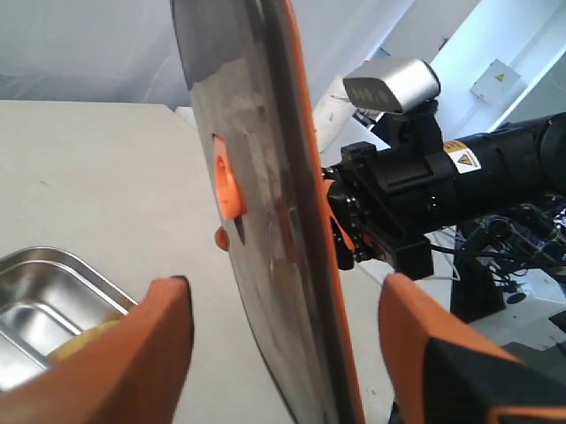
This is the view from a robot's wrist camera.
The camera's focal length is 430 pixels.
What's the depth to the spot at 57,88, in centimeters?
80.4 centimeters
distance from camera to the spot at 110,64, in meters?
0.865 meters
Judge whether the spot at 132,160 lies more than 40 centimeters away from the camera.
Yes
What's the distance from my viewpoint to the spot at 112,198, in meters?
0.612 meters
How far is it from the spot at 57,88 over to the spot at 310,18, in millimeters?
852 millimeters
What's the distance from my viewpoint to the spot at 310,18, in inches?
54.6 inches
